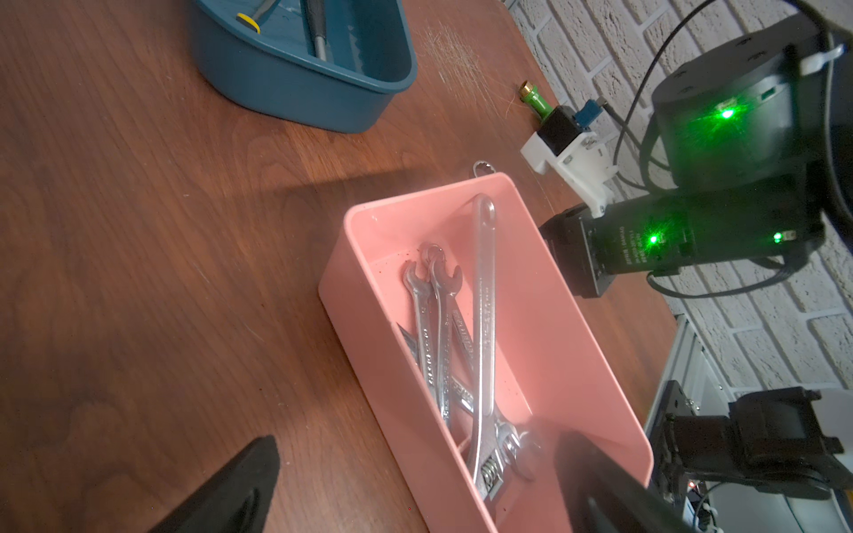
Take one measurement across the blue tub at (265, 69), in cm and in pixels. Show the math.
Real size ≈ 15.2 cm
Opposite edges: (198, 66), (416, 66)
Apparent size = 416 − 198 = 218 px
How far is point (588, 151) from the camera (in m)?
0.269
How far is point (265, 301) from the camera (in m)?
0.186
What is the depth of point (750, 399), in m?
0.340
